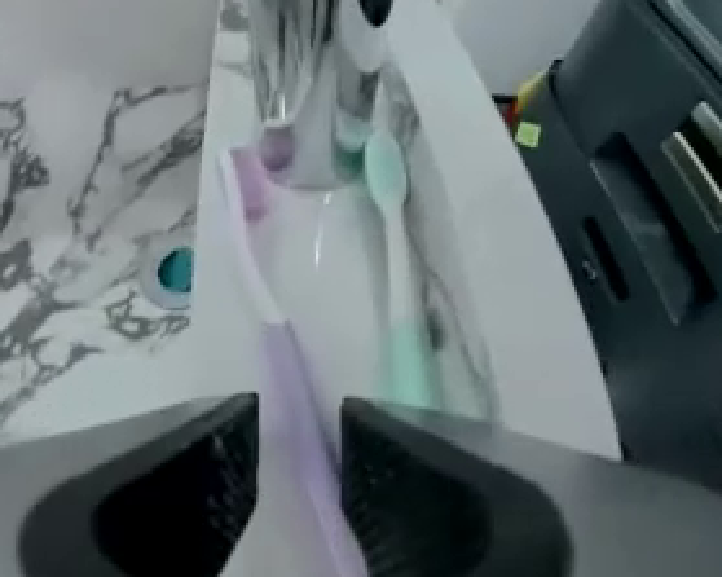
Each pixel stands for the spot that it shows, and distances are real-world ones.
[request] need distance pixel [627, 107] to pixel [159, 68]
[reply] Looks like 0.483m.
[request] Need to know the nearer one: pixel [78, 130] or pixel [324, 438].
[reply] Pixel [324, 438] sits closer.
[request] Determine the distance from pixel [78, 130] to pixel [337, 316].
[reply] ~0.331m
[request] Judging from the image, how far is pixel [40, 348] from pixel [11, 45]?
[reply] Looks like 0.274m.
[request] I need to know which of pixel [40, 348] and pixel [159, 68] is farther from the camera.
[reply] Pixel [159, 68] is the more distant one.
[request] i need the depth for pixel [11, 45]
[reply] 0.222m.
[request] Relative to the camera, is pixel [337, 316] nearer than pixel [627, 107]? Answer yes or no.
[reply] Yes.
